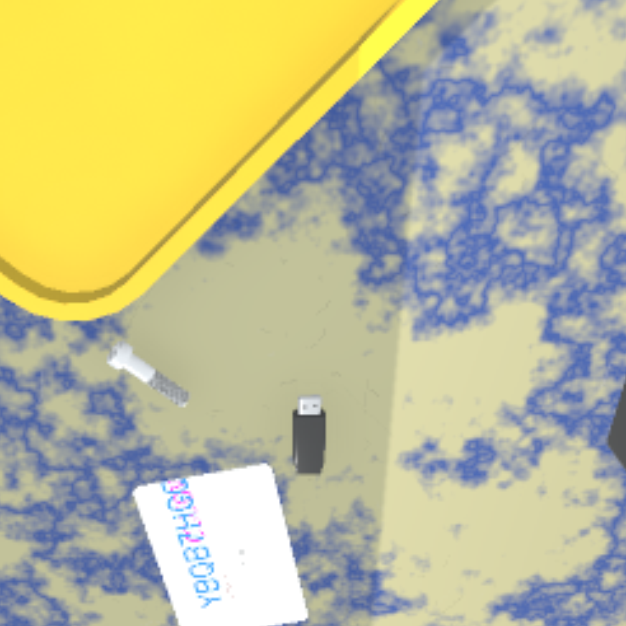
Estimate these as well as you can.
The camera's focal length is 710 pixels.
From the viewpoint of this photo, the plug at <309, 436> is twenty-six centimetres away.
The image puts the card at <222, 550> at a depth of twenty-nine centimetres.
Along the camera's viewing axis, the bolt at <146, 372> is twenty-four centimetres out.
From where the picture was taken, the spot at pixel <533, 235> is about twenty-four centimetres away.
Measured from the camera, the farther of the spot at pixel <156, 596> and the spot at pixel <202, 100> is the spot at pixel <156, 596>.
The camera sees the spot at pixel <148, 433> at a depth of twenty-six centimetres.
